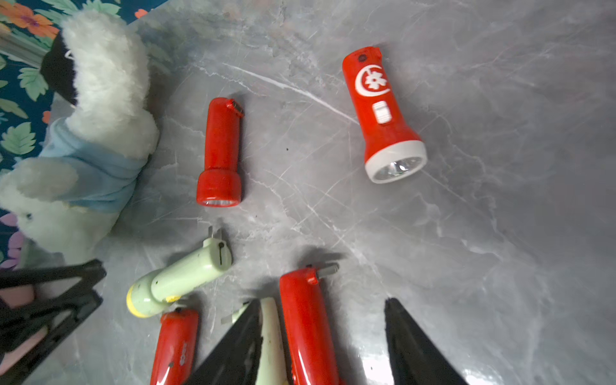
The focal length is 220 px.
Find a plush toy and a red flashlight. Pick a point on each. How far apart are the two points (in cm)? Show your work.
Plush toy: at (67, 190), depth ≈ 23.2 cm
Red flashlight: at (396, 157), depth ≈ 16.2 cm
Gap in the image plane ≈ 33.0 cm
Depth gap = 23.2 − 16.2 = 7.0 cm
Total distance = √(gap in the image plane² + depth gap²) = √(33.0² + 7.0²) = 33.7 cm
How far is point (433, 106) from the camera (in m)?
0.195
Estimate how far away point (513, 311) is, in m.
0.153
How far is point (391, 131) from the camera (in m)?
0.171
